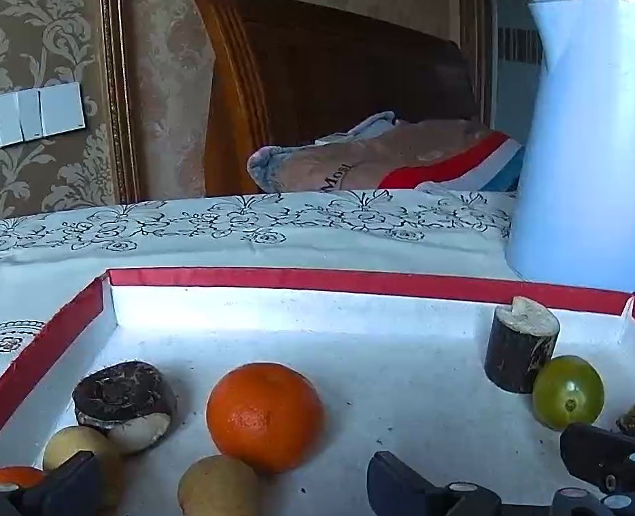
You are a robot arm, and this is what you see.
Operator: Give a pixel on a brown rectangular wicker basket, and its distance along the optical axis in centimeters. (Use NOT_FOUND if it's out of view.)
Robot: NOT_FOUND
Operator: At which pixel can you see a longan, and how far away, in centimeters? (Use NOT_FOUND if it's out of view.)
Robot: x=220, y=501, 13.8 centimeters
Operator: If I'm looking through this camera, how far away is the surface at x=173, y=126 (centimeters)?
Robot: 109.3
